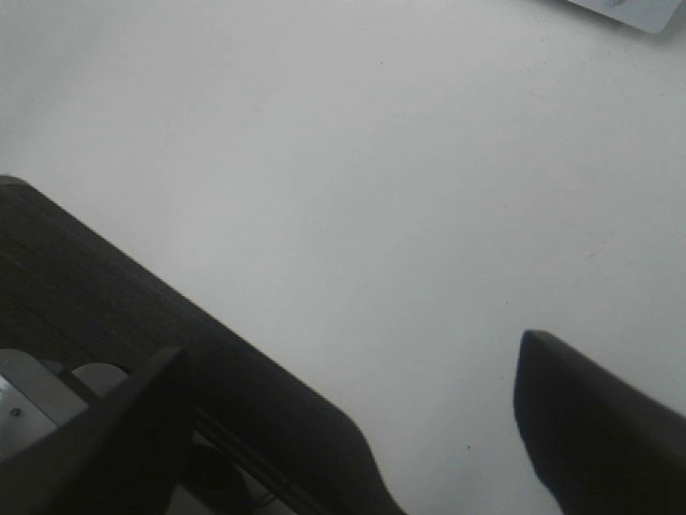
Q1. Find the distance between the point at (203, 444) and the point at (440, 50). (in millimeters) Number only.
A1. 314

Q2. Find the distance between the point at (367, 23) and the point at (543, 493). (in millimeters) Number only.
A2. 377

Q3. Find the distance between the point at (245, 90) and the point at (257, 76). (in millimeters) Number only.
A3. 14

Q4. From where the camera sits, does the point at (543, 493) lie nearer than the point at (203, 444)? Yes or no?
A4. Yes.

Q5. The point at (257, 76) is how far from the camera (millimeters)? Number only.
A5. 413

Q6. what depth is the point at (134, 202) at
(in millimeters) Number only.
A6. 390

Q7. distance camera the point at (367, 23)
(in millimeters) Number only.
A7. 414

